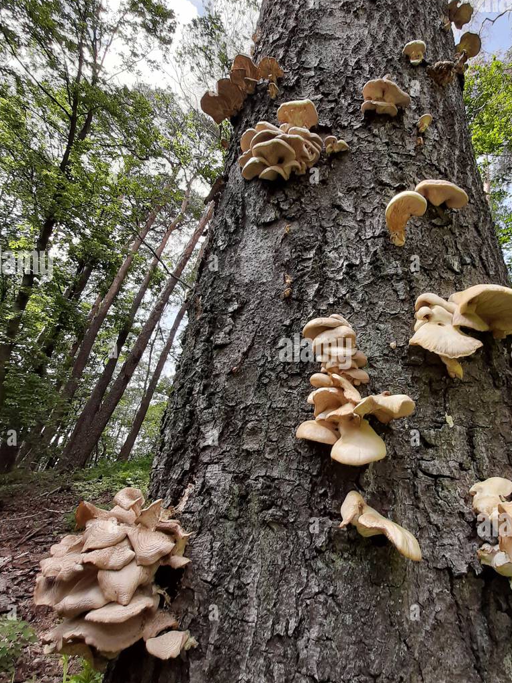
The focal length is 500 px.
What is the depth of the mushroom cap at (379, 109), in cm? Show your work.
Endpoints: (361, 105), (398, 110)
Physical size ≈ 6.0 cm
Size in the image = √((398 - 361)² + (110 - 105)²) = 37 px
Distance = focal length × physical size / size in the image = 500 × 6.0 / 37 = 81.1 cm
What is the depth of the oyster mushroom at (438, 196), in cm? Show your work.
Endpoints: (415, 189), (468, 198)
Physical size ≈ 7.9 cm
Size in the image = √((468 - 415)² + (198 - 189)²) = 54 px
Distance = focal length × physical size / size in the image = 500 × 7.9 / 54 = 73.1 cm
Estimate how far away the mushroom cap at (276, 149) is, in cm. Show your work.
Endpoints: (252, 151), (295, 151)
Physical size ≈ 6.4 cm
Size in the image = 295 - 252 = 43 px
Distance = focal length × physical size / size in the image = 500 × 6.4 / 43 = 74.4 cm
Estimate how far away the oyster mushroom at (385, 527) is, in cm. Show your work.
Endpoints: (341, 507), (419, 544)
Physical size ≈ 8.5 cm
Size in the image = √((419 - 341)² + (544 - 507)²) = 86 px
Distance = focal length × physical size / size in the image = 500 × 8.5 / 86 = 49.4 cm
